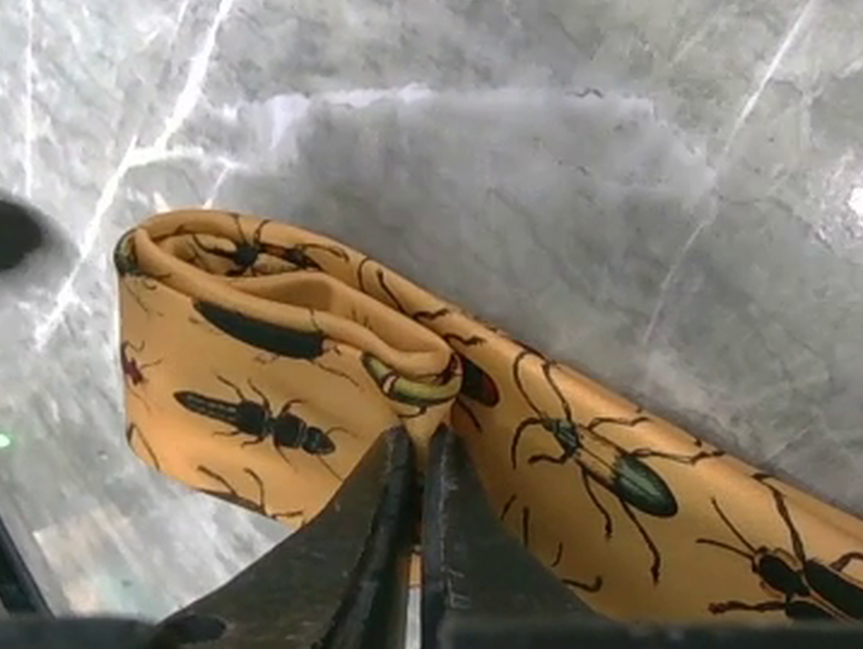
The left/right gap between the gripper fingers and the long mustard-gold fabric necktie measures 24 millimetres to the left.
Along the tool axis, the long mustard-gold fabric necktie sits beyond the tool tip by 15 millimetres.
